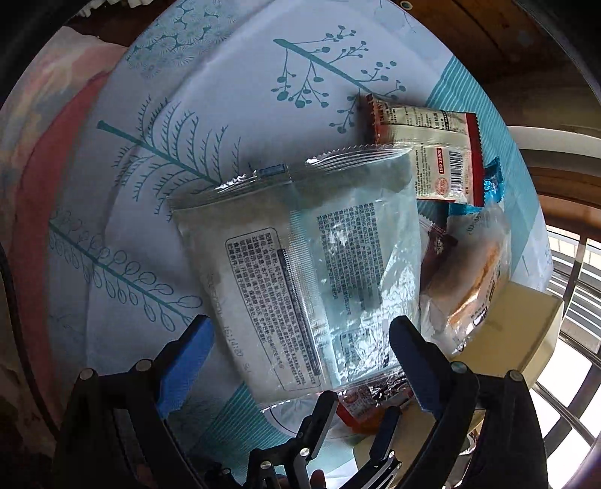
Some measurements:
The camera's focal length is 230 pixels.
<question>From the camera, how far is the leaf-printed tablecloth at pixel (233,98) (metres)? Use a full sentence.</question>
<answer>The leaf-printed tablecloth at pixel (233,98) has a depth from the camera of 0.105 m.</answer>
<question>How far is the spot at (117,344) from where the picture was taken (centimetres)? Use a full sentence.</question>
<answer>The z-distance from the camera to the spot at (117,344) is 13.2 cm.</answer>
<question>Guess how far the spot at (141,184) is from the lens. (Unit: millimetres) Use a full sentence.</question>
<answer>Along the camera's viewing axis, the spot at (141,184) is 109 mm out.</answer>
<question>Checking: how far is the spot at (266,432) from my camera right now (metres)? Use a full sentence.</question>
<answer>Looking through the camera, the spot at (266,432) is about 0.186 m away.</answer>
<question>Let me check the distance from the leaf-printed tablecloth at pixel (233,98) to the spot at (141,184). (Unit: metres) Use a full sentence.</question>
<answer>The vector from the leaf-printed tablecloth at pixel (233,98) to the spot at (141,184) has a length of 0.073 m.</answer>
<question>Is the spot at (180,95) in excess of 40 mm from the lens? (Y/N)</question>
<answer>Y</answer>
